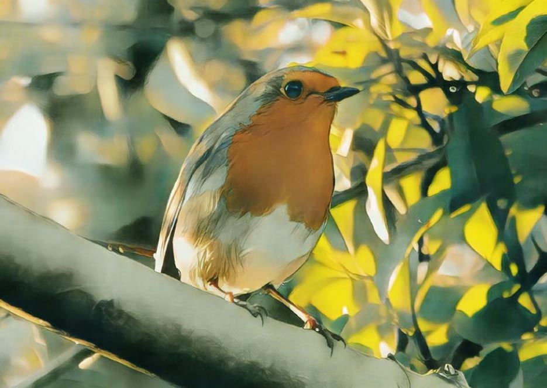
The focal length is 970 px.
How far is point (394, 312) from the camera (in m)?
0.395
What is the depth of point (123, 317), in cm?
29.3
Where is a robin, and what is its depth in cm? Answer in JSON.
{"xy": [255, 190], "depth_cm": 37.1}
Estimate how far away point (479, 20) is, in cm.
41.1
